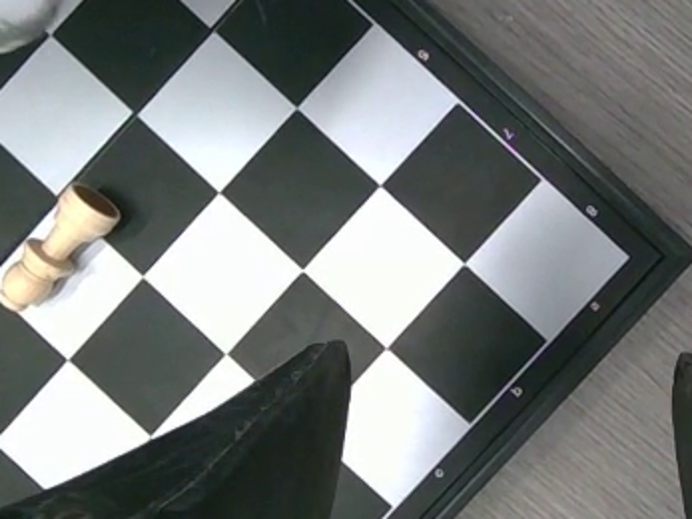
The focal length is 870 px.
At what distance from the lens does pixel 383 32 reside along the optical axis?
27.1 centimetres

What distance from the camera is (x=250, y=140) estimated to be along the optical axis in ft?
0.918

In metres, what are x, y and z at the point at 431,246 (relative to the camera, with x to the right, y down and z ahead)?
(0.027, -0.004, 0.268)

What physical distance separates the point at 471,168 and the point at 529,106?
0.085 ft

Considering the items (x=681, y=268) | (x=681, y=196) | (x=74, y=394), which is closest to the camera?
(x=681, y=268)

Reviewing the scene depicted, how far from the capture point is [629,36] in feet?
0.901

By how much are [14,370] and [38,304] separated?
0.077ft

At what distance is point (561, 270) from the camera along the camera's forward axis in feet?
0.853

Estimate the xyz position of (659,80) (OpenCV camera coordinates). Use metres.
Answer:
(0.103, -0.060, 0.273)

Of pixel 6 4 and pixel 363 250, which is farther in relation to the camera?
pixel 363 250

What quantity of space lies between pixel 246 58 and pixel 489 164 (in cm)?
8.3

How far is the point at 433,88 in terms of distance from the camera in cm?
26.8

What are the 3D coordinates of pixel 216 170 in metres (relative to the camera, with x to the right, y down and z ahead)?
(-0.038, -0.028, 0.282)

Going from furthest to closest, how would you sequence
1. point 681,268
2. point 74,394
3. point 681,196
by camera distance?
1. point 74,394
2. point 681,196
3. point 681,268

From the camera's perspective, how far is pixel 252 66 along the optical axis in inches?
11.01

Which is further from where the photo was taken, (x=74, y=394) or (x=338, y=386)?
(x=74, y=394)

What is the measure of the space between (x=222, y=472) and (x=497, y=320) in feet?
0.590

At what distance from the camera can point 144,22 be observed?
287mm

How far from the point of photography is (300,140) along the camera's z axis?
0.908ft

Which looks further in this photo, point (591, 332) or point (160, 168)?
point (160, 168)

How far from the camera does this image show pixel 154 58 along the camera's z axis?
0.939ft

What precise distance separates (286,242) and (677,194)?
0.128 m

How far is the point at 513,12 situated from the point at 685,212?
0.088 metres
